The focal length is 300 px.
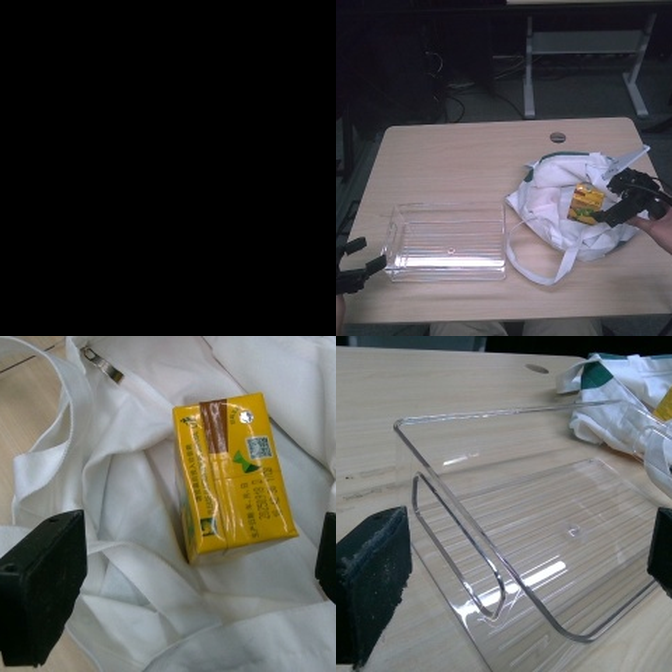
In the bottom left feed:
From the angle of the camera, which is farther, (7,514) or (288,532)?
(7,514)

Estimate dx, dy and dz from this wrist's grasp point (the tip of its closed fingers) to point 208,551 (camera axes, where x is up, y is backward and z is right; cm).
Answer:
(-0.9, -0.4, 0.5)

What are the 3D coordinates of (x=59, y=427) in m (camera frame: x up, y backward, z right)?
(0.048, -0.190, -0.068)

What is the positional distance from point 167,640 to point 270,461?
0.112 meters

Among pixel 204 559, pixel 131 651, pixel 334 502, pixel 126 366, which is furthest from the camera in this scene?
pixel 126 366

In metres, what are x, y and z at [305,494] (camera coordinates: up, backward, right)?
(0.007, -0.234, 0.107)

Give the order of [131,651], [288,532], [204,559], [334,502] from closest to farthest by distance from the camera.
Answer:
1. [288,532]
2. [204,559]
3. [131,651]
4. [334,502]

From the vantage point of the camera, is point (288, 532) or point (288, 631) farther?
point (288, 631)

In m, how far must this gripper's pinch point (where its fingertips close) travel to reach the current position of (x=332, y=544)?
0.045

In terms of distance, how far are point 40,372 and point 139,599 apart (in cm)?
19.7

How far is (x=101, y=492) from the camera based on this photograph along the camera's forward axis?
21.6cm

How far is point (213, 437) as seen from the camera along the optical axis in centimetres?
12.4

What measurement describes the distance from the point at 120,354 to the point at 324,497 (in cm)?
19.1

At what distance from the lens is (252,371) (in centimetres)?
22.7

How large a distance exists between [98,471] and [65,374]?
6.4cm

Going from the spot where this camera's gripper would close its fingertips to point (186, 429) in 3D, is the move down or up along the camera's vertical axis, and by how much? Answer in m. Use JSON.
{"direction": "up", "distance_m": 0.040}

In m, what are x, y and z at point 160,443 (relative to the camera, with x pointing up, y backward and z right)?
(0.047, -0.236, -0.006)

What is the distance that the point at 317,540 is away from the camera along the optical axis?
225mm

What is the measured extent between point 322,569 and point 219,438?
6.2cm

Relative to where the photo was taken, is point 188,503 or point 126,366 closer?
point 188,503

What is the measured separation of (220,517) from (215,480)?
0.048 feet

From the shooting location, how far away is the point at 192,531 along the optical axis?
0.128m

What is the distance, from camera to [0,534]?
165 millimetres

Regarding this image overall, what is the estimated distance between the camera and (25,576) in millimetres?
64

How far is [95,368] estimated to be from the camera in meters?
0.221

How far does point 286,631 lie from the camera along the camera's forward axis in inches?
6.22

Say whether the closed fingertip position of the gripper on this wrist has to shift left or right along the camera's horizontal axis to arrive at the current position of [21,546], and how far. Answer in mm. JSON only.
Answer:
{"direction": "left", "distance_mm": 46}
